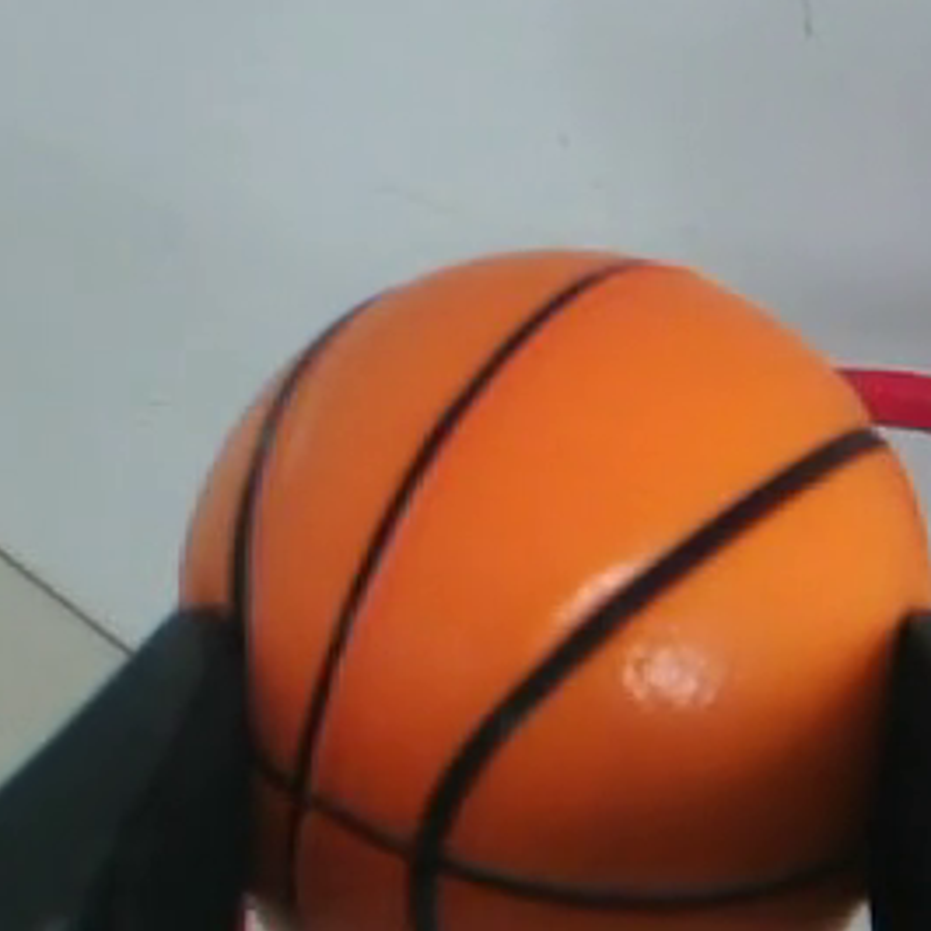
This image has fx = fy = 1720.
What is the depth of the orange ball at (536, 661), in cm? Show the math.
Actual size ≈ 4.7 cm
Opposite edges: (255, 731), (928, 566)
Size in pixels = √((928 − 255)² + (731 − 566)²) = 693 px
Distance from the camera = focal length × actual size / size in pixels = 1720 × 4.7 / 693 = 11.7 cm
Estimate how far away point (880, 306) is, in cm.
22.5
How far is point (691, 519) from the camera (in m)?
0.108
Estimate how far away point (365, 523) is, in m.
0.109
